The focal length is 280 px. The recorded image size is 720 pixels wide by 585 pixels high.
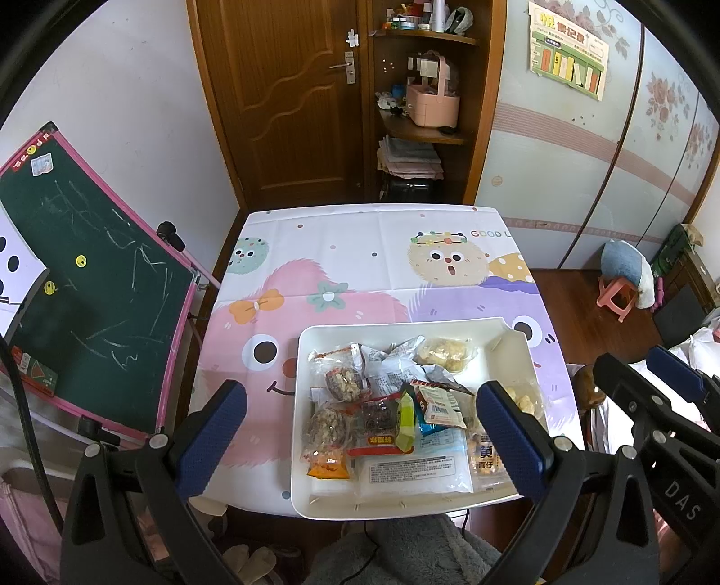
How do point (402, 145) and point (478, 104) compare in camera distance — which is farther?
point (402, 145)

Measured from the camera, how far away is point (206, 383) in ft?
1.32

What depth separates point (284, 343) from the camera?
443 millimetres

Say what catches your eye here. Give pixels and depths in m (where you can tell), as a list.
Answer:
- green chalkboard easel (90, 288)
- white tray (493, 344): 0.403 m
- large flat white packet (414, 473): 0.283 m
- orange packet (329, 464): 0.292 m
- green packet (405, 421): 0.298 m
- table (360, 252): 0.555 m

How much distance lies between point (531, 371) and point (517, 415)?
296mm

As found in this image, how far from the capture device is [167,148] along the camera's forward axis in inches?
32.62

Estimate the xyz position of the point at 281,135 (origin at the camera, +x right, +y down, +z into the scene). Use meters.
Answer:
(-0.434, -0.955, 1.303)

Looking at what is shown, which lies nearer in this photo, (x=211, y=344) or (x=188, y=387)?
(x=211, y=344)

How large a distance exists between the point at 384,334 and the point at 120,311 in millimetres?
579

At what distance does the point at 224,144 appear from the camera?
128.3cm

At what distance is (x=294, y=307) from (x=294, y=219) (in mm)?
257

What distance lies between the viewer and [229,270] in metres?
0.55

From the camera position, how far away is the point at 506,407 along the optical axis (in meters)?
0.08

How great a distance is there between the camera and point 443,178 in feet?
3.81

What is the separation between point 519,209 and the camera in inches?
40.89

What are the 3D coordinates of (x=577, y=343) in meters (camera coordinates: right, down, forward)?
(1.143, 0.198, 1.104)

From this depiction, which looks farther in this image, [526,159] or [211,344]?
[526,159]

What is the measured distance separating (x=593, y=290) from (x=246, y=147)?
2.31 meters
